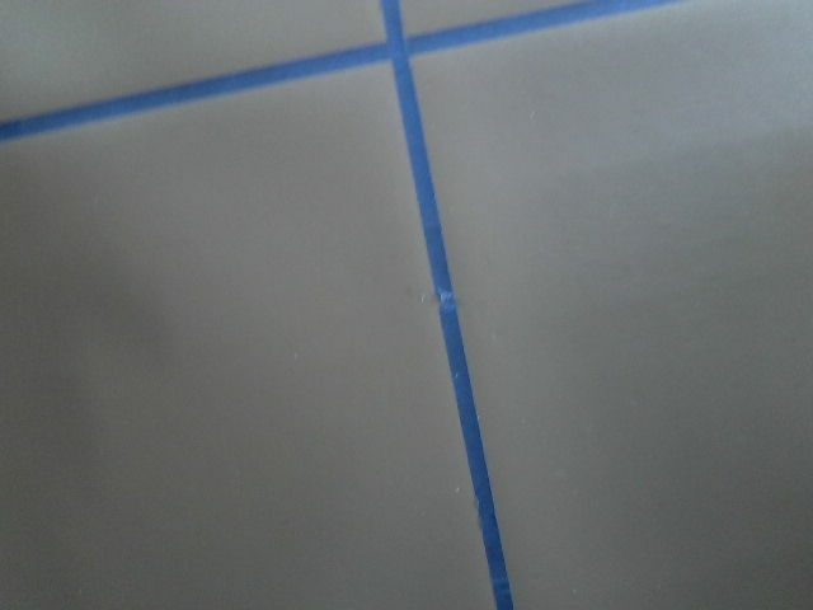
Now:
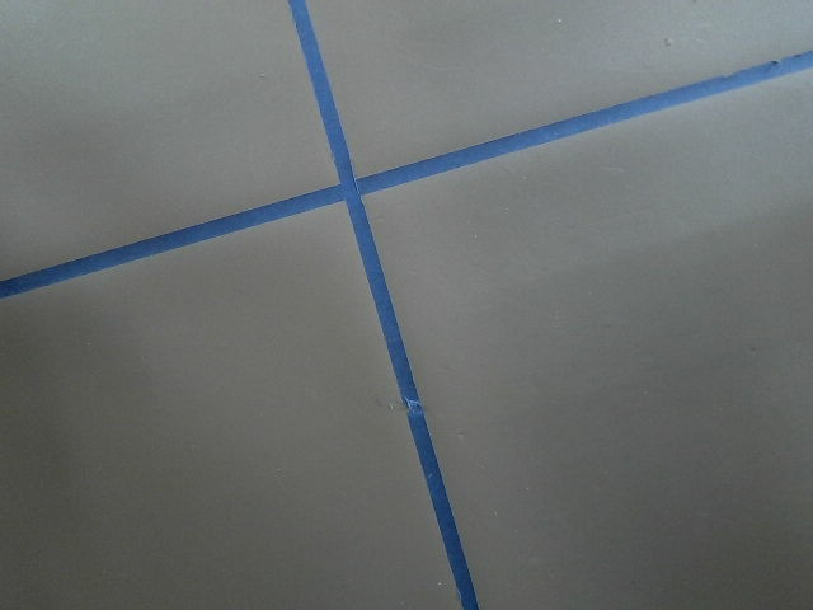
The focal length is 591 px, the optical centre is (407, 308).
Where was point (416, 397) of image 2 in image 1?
[449, 289]
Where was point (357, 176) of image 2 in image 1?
[407, 33]
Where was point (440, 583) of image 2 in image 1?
[457, 489]
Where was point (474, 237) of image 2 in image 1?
[531, 115]
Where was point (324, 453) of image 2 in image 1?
[345, 340]
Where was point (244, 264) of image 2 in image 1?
[273, 125]
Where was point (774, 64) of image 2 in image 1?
out of view
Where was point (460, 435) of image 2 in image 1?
[494, 334]
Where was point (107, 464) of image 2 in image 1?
[109, 333]
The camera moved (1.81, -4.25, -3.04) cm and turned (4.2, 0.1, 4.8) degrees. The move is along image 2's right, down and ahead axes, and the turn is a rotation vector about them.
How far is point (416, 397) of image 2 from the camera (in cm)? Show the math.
In image 1: (449, 289)
Lens distortion: small
With the camera's turn undone = (449, 289) rotated by (-4.2, -0.1, -4.8) degrees = (448, 329)
Parallax in y = 329 - 397 = -68 px
Pixels from centre = 329 - 308 = 21 px
Depth = (focal length × move down - pixels from centre × move ahead) / parallax = (591 × (-4.25) - 21 × (-3.04)) / (-68) = (-2511.75 - (-63.84)) / (-68) = -2447.91 / (-68) = 36.0 cm
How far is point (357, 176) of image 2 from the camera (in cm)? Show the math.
In image 1: (407, 33)
Lens distortion: small
With the camera's turn undone = (407, 33) rotated by (-4.2, -0.1, -4.8) degrees = (385, 85)
Parallax in y = 85 - 176 = -91 px
Pixels from centre = 85 - 308 = -223 px
Depth = (focal length × move down - pixels from centre × move ahead) / parallax = (591 × (-4.25) - (-223) × (-3.04)) / (-91) = (-2511.75 - 677.92) / (-91) = -3189.67 / (-91) = 35.1 cm
